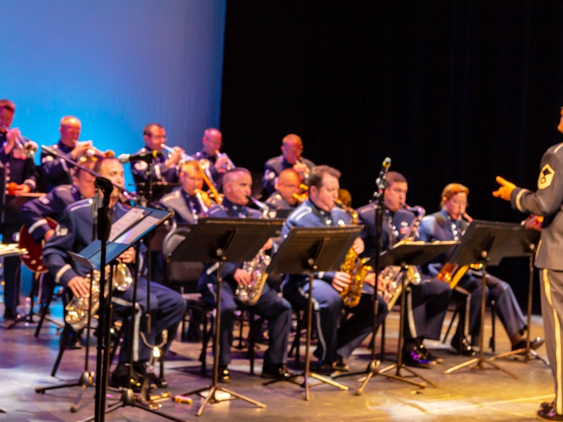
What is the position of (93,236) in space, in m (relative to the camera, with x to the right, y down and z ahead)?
(-1.07, 0.14, 6.12)

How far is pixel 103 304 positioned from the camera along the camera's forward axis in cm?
411

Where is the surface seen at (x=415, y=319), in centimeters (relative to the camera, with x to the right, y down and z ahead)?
(98, 80, 804)

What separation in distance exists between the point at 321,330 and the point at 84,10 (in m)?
5.09

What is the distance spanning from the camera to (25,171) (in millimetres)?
9212

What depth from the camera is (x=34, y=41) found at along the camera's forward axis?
10.4 metres

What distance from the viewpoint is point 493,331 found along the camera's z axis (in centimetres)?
817

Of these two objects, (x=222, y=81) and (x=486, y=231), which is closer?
(x=486, y=231)

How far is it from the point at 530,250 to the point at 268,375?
2.30m

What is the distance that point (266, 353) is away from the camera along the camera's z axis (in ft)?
22.9

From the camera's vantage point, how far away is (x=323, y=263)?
633 centimetres

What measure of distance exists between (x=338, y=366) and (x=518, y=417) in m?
1.44

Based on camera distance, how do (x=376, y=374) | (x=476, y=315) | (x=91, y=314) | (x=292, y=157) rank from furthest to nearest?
(x=292, y=157) > (x=476, y=315) > (x=376, y=374) > (x=91, y=314)

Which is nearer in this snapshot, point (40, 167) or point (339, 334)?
point (339, 334)

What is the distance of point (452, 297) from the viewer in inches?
330

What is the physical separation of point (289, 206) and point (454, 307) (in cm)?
213

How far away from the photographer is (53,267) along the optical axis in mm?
6080

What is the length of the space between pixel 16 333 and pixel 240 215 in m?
2.28

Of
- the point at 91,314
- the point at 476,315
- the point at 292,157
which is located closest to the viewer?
the point at 91,314

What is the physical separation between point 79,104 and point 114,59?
62 centimetres

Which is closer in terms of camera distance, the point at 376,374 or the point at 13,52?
the point at 376,374

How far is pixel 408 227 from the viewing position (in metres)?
8.16

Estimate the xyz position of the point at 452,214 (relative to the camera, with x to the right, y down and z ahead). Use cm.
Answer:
(135, 3, 859)
